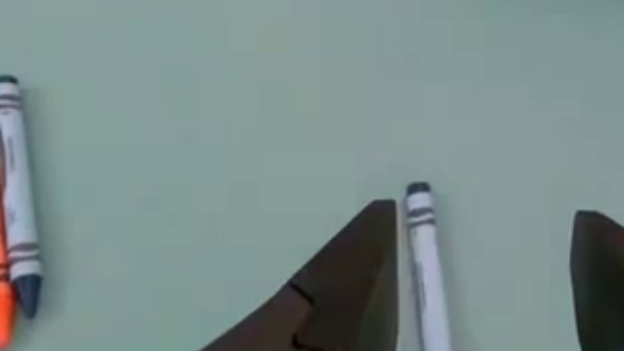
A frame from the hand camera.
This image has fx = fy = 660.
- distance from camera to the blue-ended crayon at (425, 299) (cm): 19.3
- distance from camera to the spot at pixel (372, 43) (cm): 25.9
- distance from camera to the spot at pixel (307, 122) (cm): 23.9
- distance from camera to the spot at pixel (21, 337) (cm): 20.5
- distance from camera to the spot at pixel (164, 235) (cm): 21.9
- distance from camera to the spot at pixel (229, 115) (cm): 24.3
